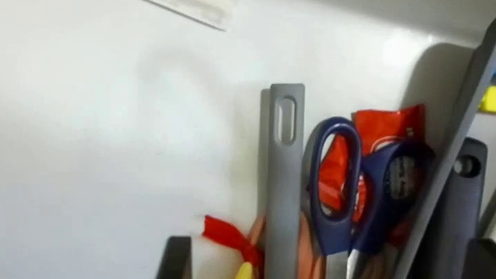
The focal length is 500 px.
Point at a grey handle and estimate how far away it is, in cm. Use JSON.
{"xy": [285, 93], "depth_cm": 28.7}
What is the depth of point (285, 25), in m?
0.294
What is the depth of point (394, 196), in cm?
30.0
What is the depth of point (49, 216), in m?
0.317
